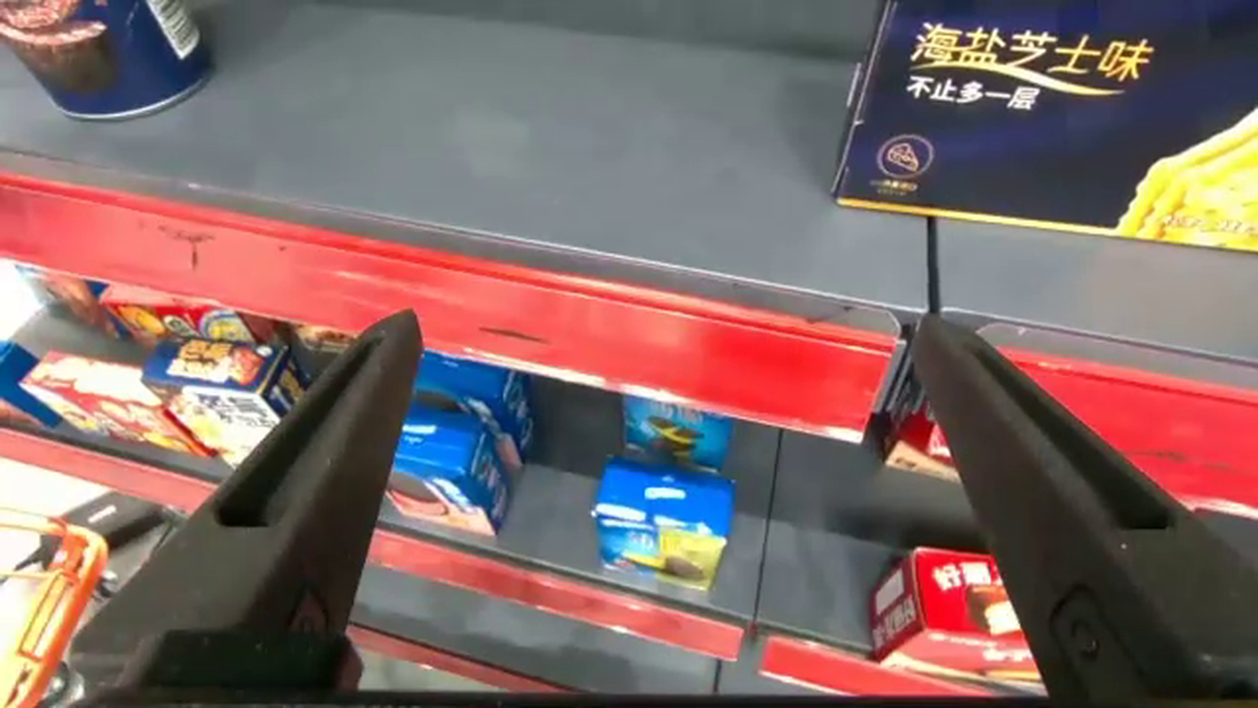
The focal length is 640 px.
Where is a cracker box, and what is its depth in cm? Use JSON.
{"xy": [661, 504], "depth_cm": 45.0}
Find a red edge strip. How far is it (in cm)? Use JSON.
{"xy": [626, 612], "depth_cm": 54.3}
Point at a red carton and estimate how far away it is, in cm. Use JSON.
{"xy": [940, 608], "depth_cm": 42.6}
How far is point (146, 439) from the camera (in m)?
0.623
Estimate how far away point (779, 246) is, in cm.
21.6
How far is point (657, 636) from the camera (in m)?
0.545
